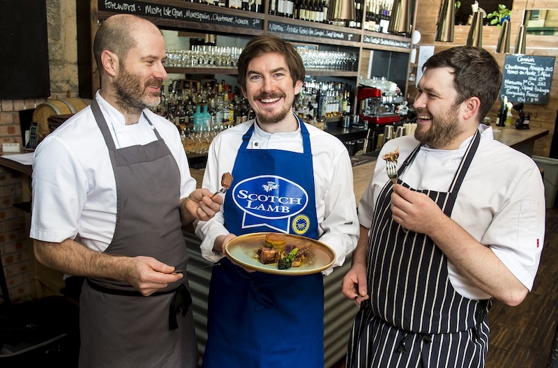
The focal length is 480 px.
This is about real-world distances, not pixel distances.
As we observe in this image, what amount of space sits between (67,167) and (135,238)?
0.35m

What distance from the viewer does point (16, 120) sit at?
11.7 ft

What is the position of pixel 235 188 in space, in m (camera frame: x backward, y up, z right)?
(-1.98, -0.02, -0.18)

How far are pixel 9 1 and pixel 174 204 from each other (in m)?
2.38

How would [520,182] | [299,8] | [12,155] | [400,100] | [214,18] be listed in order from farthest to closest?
[400,100]
[299,8]
[214,18]
[12,155]
[520,182]

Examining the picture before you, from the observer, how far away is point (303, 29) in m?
5.73

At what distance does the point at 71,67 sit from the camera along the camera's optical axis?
3855mm

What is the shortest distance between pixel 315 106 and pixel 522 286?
17.3 ft

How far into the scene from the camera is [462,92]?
1.65m

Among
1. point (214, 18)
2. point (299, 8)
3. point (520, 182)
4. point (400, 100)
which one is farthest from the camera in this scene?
point (400, 100)

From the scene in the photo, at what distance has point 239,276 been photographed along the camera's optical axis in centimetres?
197

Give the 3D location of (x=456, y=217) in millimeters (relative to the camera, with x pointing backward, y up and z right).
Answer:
(-1614, -112, 599)

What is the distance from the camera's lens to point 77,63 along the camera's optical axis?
153 inches

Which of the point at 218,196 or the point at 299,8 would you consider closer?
the point at 218,196

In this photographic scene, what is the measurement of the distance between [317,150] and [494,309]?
119 inches

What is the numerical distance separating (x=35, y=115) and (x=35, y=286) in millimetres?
1427

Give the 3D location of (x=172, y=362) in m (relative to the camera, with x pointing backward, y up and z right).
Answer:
(-1.96, -0.73, -0.44)

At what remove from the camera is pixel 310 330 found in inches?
79.4

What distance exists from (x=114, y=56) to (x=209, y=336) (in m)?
1.21

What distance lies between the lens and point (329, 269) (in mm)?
1878

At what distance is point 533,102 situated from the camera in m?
8.24

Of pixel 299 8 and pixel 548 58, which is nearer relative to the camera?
pixel 299 8

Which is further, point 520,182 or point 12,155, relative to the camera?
point 12,155
